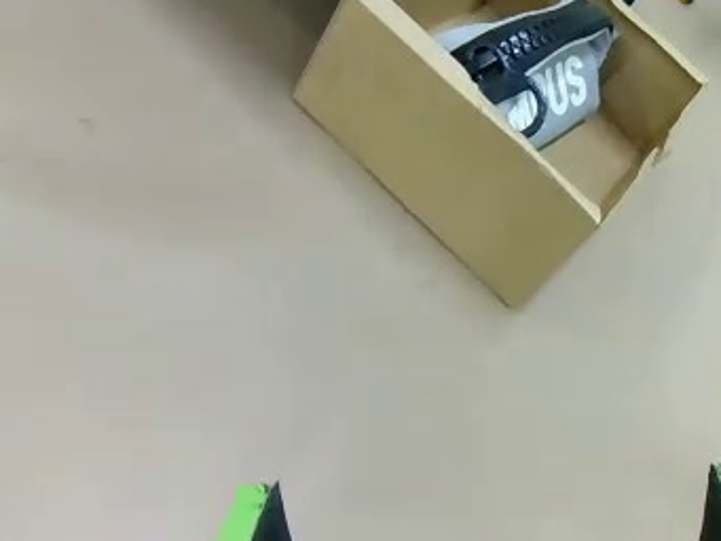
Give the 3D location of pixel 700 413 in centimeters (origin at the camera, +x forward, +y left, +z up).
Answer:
(45.2, -21.6, -9.3)

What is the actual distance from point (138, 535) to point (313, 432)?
3.73 inches

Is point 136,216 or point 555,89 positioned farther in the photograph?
point 555,89

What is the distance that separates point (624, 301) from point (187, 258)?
11.02 inches

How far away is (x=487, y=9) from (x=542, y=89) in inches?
7.96

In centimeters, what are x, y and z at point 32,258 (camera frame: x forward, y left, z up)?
(33.0, 15.0, 0.5)

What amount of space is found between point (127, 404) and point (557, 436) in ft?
0.73

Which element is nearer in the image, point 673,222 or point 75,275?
point 75,275

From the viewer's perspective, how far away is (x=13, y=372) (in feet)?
0.98

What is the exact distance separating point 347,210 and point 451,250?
0.06 m

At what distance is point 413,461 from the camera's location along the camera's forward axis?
35.6cm

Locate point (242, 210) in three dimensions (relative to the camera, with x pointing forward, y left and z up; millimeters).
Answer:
(393, 61, 31)

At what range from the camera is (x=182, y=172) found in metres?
0.39

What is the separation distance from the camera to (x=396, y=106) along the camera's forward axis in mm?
406

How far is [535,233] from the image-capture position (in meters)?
0.40

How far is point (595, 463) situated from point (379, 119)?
224 millimetres

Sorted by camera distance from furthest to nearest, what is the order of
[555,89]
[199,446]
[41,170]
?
[555,89] → [41,170] → [199,446]

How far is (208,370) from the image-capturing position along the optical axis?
13.35 inches

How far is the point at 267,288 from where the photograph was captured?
14.72 inches

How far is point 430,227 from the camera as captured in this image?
1.435 ft

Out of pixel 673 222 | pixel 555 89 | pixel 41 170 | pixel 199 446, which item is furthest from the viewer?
pixel 673 222

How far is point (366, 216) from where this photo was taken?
42.5 cm

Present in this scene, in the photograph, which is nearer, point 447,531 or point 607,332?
point 447,531
